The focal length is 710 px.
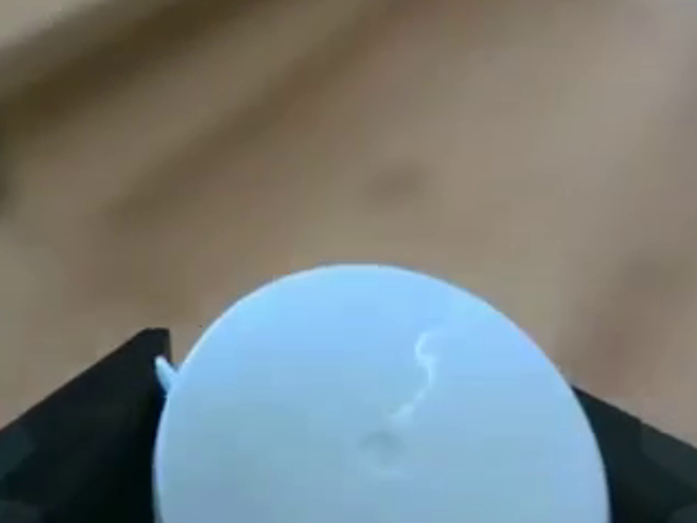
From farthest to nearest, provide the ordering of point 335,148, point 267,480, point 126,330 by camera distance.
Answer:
point 335,148 → point 126,330 → point 267,480

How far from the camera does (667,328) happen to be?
0.264 m

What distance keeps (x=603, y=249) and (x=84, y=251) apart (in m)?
0.183

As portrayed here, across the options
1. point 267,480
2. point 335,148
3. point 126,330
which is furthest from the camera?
point 335,148

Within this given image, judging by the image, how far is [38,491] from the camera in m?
0.058

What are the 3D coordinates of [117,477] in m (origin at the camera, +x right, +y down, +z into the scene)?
(-0.024, 0.023, 0.073)

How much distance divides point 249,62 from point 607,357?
163mm

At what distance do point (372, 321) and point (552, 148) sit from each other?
0.232 metres

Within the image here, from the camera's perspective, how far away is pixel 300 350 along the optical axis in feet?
0.249

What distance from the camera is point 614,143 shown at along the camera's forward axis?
11.96 inches

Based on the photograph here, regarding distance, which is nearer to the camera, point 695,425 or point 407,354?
point 407,354

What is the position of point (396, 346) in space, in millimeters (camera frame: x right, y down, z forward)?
(5, 9, 77)

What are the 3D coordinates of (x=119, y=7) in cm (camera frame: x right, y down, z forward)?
(-6.6, -7.4, 19.6)

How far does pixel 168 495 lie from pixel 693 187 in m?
0.287

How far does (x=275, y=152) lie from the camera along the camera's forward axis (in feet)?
0.821

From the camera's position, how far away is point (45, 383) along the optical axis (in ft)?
0.619

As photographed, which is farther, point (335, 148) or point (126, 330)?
point (335, 148)

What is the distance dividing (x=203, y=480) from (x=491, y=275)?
7.67 inches

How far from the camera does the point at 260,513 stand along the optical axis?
0.066 meters

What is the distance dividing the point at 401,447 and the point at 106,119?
19.7cm

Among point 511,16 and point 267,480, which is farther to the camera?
point 511,16

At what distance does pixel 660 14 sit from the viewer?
1.196 ft

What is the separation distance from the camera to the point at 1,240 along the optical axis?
202 mm
